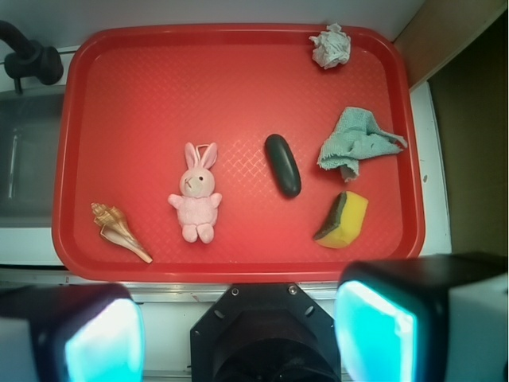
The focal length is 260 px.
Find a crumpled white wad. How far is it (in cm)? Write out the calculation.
Location: (331, 46)
Endpoints: (313, 51), (350, 40)
Span in the image = sqrt((350 - 313)^2 + (51 - 40)^2) = 39 px
Real span ≈ 4.5 cm
Depth = focal length * real span / span in the image = 260 * 4.5 / 39 = 30.0 cm
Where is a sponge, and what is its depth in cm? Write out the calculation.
Location: (343, 220)
Endpoints: (329, 247), (359, 195)
Span in the image = sqrt((359 - 329)^2 + (247 - 195)^2) = 60 px
Real span ≈ 6.3 cm
Depth = focal length * real span / span in the image = 260 * 6.3 / 60 = 27.3 cm
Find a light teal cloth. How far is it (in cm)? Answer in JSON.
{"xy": [358, 143], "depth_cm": 26.6}
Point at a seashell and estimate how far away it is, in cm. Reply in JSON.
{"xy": [119, 231], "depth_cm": 26.4}
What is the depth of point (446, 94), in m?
0.297
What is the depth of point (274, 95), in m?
0.308
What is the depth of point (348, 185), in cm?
29.7
